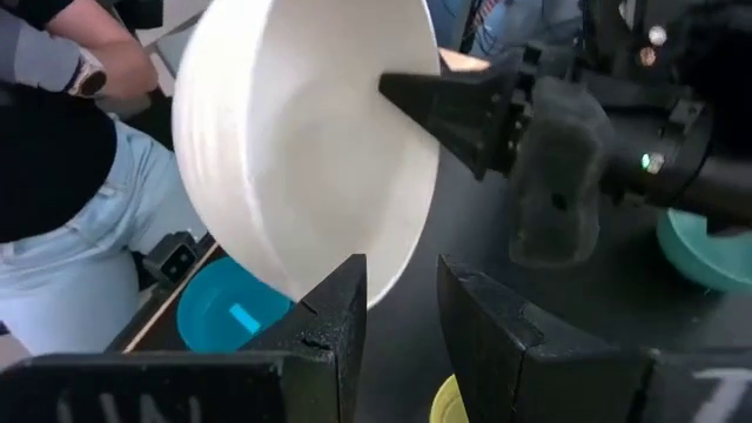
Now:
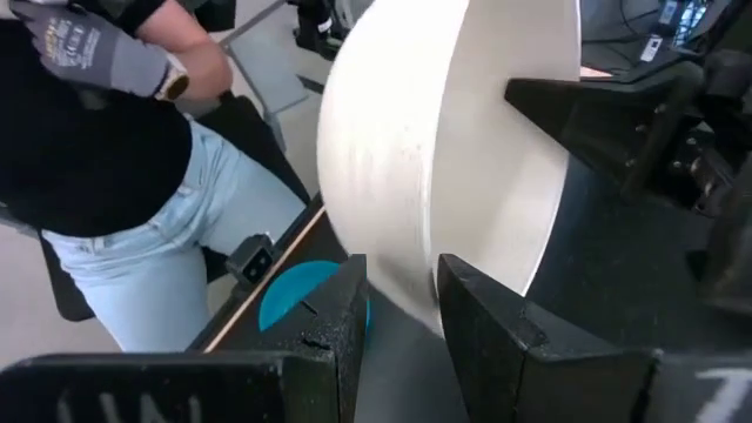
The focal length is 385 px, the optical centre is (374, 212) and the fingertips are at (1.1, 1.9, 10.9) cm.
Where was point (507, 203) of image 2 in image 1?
[392, 194]
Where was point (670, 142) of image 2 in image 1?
[503, 126]
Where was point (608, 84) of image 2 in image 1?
[465, 76]
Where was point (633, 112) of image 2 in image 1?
[479, 101]
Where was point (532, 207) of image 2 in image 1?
[412, 195]
